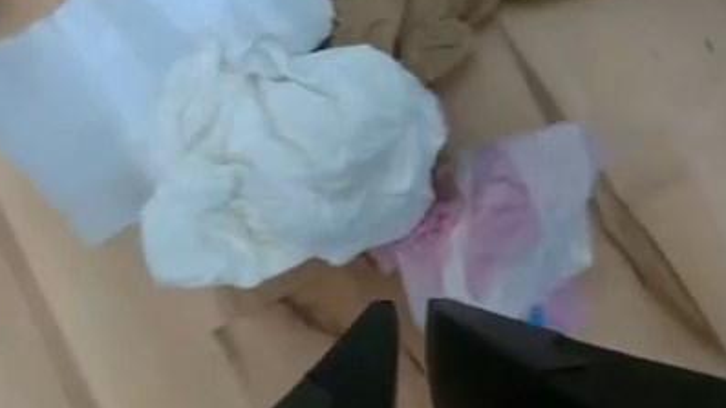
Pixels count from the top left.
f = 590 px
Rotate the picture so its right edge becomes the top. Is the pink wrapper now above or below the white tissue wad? Above
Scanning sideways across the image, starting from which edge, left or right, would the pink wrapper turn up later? Left
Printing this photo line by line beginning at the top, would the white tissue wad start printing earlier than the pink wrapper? Yes
